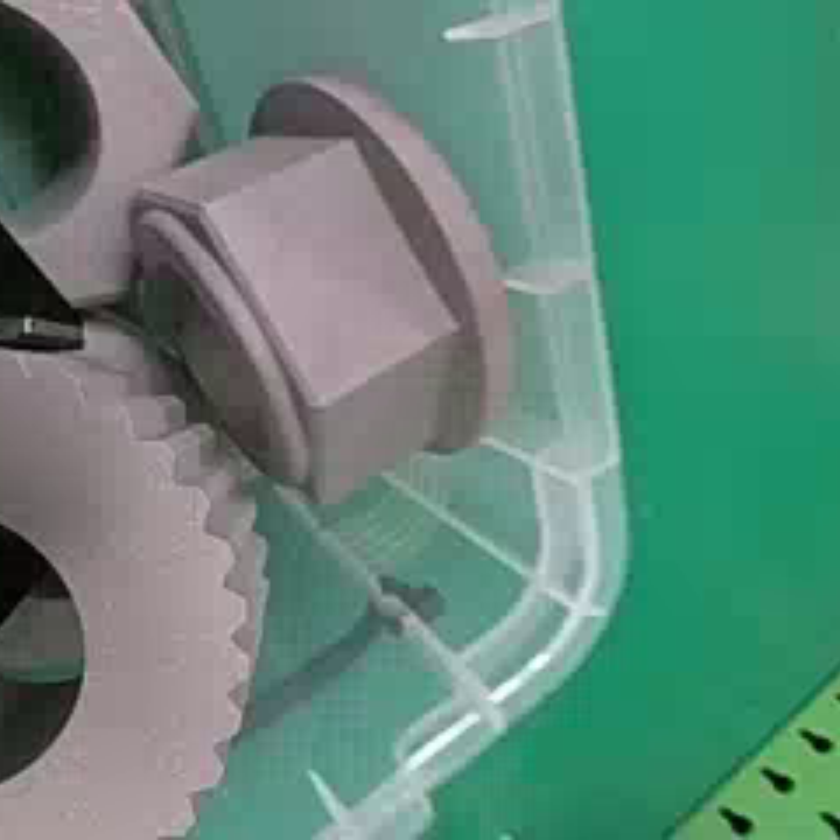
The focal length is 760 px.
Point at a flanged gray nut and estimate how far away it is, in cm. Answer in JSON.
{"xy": [323, 288], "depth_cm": 15.2}
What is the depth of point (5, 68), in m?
0.202
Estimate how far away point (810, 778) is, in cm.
58.5
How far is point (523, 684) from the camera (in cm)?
18.5
